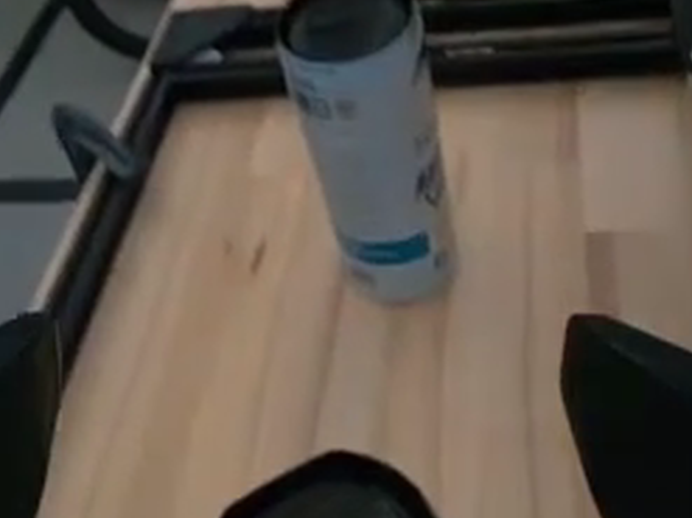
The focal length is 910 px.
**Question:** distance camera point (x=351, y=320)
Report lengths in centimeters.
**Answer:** around 44.8 centimeters

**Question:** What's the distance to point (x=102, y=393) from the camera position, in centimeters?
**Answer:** around 44.4 centimeters

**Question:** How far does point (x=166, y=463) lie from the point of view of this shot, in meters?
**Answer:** around 0.411 meters

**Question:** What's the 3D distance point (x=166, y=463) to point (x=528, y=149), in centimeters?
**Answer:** around 25.5 centimeters

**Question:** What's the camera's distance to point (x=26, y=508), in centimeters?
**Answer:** around 9.2 centimeters

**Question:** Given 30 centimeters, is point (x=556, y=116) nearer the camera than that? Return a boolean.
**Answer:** false

